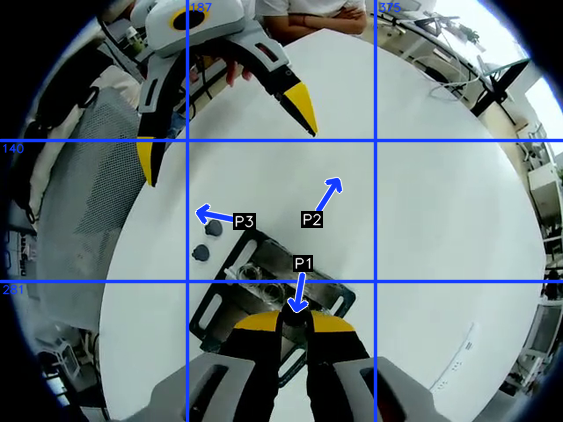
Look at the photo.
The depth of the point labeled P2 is 20.4 cm.
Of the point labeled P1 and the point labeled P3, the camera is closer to the point labeled P1.
